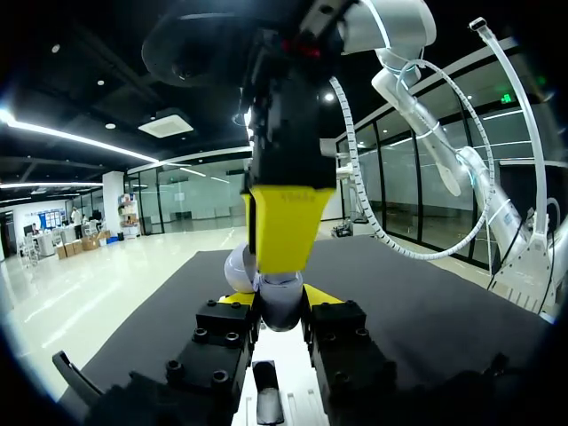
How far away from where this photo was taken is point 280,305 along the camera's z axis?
9.6 cm

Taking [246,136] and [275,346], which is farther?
[246,136]

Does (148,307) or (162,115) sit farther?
(162,115)

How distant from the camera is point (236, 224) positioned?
490.5cm

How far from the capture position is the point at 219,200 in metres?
4.844

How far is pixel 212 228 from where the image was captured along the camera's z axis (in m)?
4.815

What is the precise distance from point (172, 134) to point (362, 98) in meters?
3.805

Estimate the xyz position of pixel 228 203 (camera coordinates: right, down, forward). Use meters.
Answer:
(-1.569, -0.335, 4.870)

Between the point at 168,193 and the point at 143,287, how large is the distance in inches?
152.23

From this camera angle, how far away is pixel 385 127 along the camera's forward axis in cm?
273.5

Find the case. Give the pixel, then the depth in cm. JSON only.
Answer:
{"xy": [282, 306], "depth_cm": 9.6}

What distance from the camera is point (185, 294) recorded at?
342 mm

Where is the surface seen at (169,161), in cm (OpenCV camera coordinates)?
(-340.9, -159.5, 447.8)

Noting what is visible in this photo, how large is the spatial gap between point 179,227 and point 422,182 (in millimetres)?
5696

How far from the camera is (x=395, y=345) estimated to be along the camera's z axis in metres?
0.159

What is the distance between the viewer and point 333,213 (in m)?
4.830

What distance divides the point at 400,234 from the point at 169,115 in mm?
4452
